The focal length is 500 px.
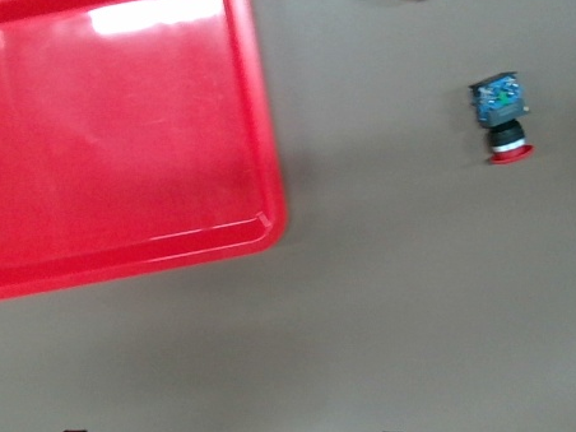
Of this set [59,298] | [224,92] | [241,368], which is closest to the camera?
[224,92]

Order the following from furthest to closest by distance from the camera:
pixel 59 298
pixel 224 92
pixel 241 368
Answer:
pixel 241 368
pixel 59 298
pixel 224 92

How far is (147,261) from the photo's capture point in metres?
0.469

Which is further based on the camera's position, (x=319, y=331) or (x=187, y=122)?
(x=319, y=331)

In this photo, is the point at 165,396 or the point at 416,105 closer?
the point at 416,105

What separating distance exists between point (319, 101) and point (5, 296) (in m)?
0.357

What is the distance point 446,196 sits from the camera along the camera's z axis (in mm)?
505

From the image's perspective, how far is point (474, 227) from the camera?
1.696 feet

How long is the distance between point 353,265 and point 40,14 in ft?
1.214

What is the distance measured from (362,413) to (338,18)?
427mm

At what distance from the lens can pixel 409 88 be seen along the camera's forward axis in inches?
18.65

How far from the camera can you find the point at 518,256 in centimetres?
53.0

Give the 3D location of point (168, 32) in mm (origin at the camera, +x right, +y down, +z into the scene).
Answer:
(-104, -159, 439)

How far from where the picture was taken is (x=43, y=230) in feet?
1.565

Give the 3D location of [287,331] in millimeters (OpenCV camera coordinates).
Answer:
(-1, 127, 532)

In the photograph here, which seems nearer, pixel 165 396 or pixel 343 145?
pixel 343 145

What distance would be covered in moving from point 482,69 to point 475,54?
1.5 cm

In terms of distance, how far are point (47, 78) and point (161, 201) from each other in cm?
14.7

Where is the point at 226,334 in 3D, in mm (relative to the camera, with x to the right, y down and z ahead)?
(-68, 129, 527)

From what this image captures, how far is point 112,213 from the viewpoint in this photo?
1.571ft

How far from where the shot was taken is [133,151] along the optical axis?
1.523ft

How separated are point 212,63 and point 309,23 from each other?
0.302ft

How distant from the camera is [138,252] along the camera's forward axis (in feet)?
1.572
